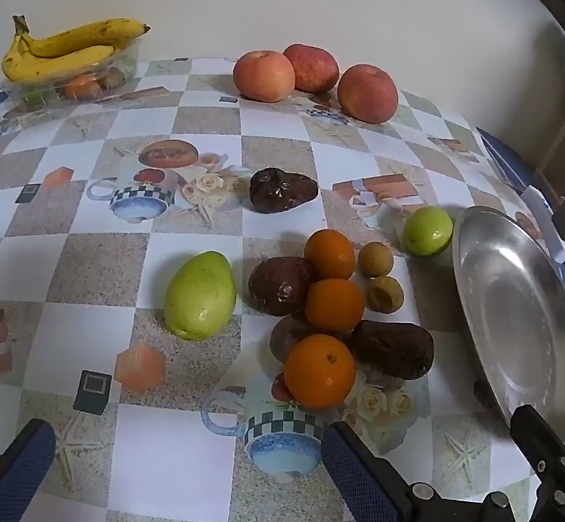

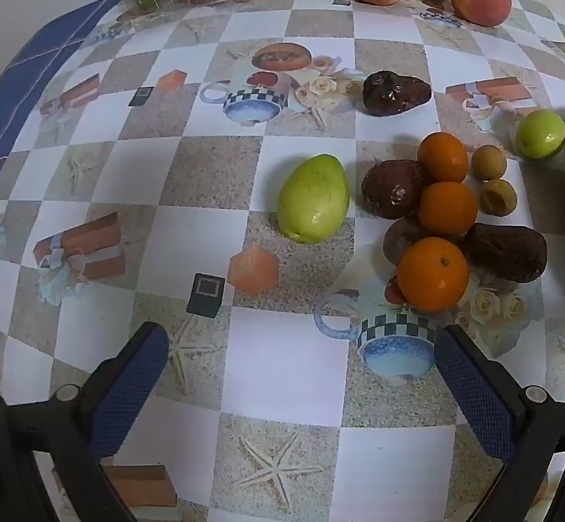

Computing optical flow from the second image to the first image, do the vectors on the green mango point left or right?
left

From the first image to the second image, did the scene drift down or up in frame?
up

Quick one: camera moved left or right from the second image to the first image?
right

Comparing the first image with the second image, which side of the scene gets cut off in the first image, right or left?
left

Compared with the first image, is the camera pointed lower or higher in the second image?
lower

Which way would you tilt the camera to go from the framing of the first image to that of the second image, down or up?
down

